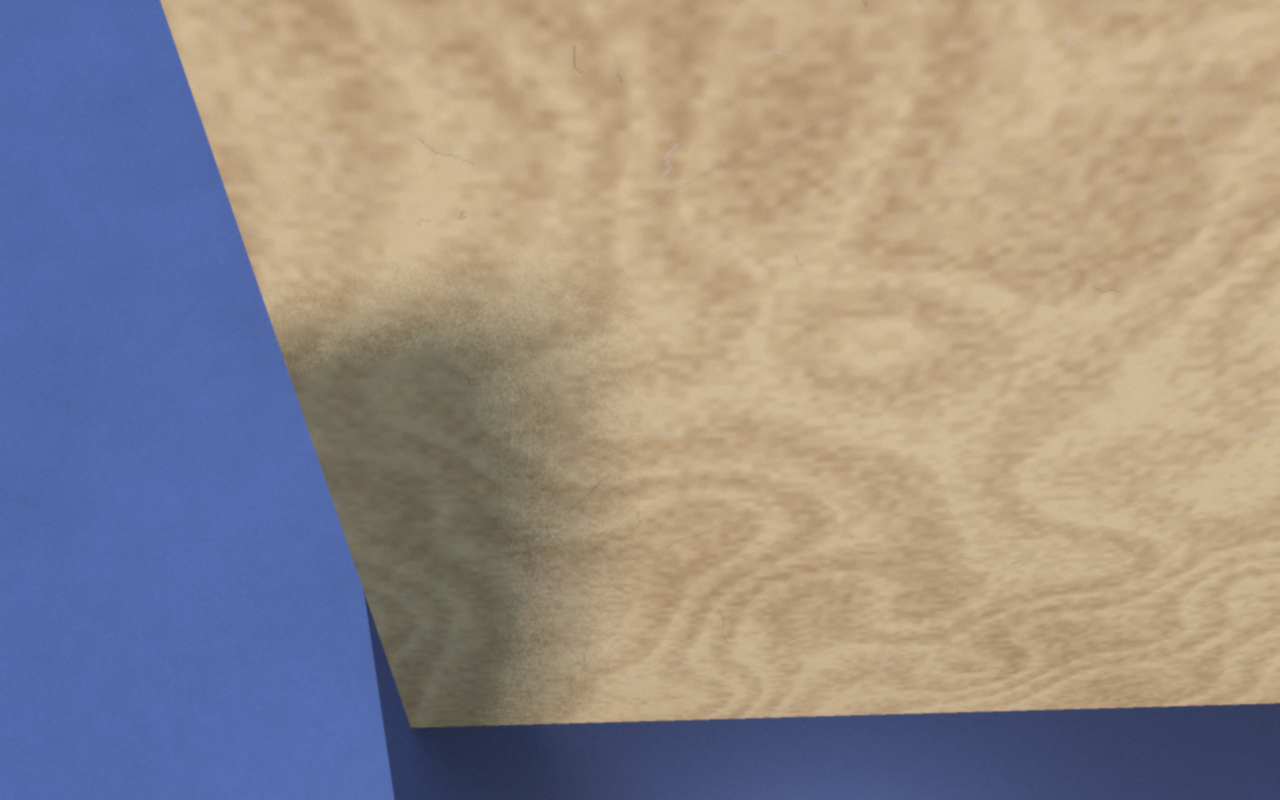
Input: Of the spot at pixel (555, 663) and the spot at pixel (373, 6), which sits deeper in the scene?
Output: The spot at pixel (555, 663)
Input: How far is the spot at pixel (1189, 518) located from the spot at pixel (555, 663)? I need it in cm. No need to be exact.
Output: 9 cm
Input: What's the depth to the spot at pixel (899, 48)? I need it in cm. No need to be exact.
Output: 10 cm
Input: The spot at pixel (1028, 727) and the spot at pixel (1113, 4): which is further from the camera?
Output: The spot at pixel (1028, 727)
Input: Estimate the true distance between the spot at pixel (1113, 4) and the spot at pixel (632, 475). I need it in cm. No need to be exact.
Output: 8 cm
